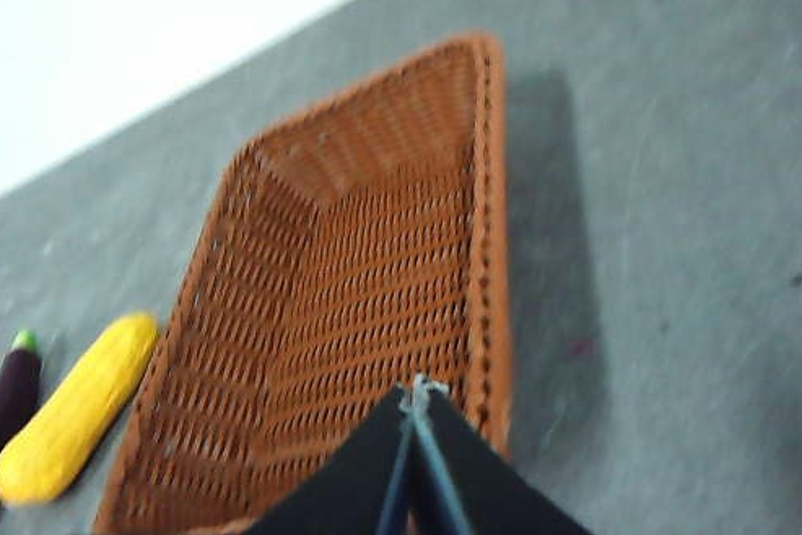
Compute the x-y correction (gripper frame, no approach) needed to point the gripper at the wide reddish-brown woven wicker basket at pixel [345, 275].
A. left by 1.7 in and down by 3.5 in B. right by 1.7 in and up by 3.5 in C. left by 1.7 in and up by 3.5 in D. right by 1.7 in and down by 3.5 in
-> A
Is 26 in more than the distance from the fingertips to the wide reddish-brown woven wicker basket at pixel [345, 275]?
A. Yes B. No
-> A
